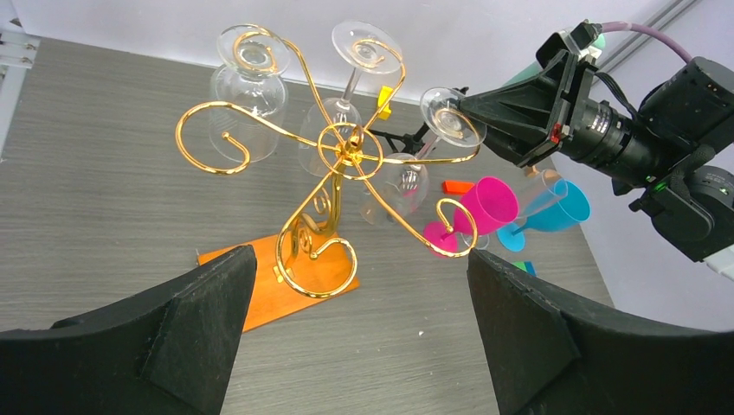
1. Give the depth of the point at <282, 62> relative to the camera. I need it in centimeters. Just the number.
30.0
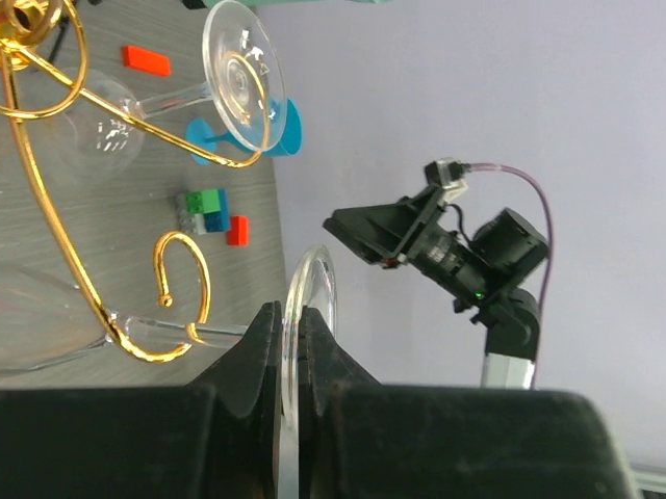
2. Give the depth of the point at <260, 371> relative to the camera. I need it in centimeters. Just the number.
8.3
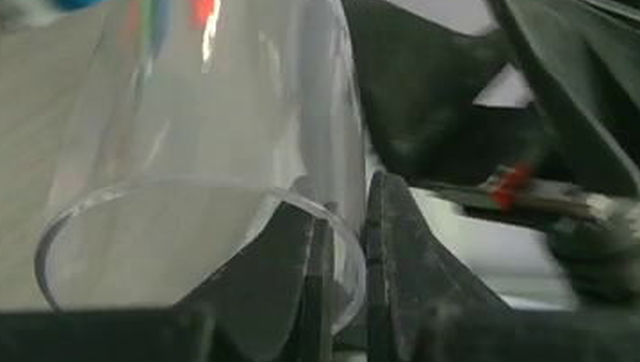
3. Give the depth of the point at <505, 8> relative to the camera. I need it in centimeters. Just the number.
20.4
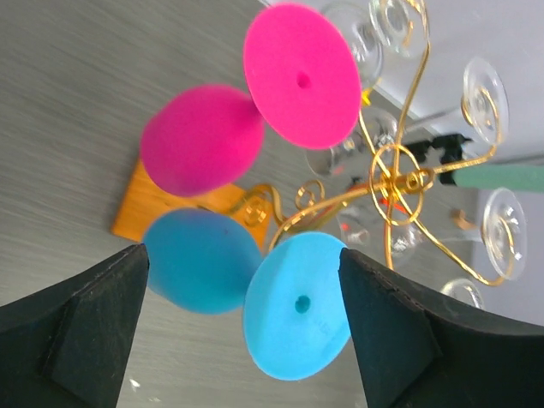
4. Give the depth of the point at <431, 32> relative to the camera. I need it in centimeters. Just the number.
64.0
